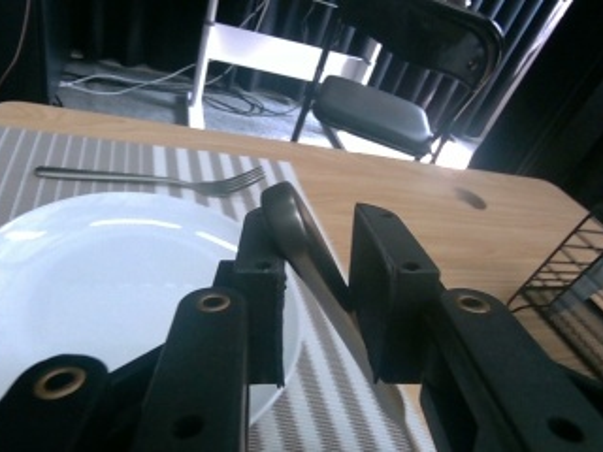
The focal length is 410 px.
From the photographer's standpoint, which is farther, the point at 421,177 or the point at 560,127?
the point at 560,127

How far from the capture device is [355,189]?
475 mm

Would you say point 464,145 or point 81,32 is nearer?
point 81,32

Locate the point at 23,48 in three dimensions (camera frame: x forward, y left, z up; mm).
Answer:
(1195, 847, 543)

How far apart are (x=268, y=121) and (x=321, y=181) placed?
1.627 m

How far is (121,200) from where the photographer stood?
0.997 feet

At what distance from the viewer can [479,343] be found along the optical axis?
62 mm

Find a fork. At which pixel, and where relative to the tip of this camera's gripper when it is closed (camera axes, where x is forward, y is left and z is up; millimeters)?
(155, 177), offset (246, 135, 51)

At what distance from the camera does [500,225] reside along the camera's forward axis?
0.520m

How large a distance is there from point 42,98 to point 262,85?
1.153m

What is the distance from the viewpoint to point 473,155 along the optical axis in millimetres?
1594

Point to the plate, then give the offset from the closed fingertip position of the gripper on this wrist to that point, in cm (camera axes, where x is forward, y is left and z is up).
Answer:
[68, 274], offset (14.2, 15.4, -2.3)

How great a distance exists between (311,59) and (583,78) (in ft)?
3.363

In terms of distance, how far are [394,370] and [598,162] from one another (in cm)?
171.2

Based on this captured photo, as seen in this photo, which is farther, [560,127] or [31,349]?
[560,127]

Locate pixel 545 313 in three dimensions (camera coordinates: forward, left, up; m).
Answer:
(0.347, -0.202, -0.073)

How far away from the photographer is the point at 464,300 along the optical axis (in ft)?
0.241

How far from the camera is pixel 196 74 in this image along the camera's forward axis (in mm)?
1724

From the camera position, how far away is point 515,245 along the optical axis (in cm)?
48.9
